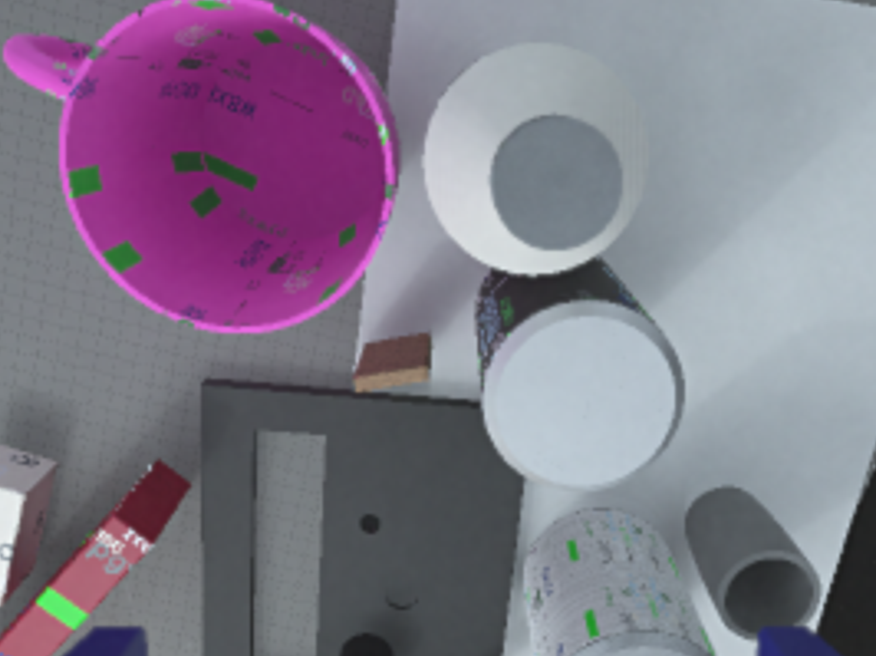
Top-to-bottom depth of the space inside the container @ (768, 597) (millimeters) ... 64
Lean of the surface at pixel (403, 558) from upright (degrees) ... 90
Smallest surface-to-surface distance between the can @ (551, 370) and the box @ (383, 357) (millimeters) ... 21
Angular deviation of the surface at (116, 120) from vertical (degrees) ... 2
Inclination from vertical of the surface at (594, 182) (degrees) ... 90
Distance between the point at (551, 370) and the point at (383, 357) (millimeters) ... 113
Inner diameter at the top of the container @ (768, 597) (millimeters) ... 37
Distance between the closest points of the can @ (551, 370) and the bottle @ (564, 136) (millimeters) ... 13
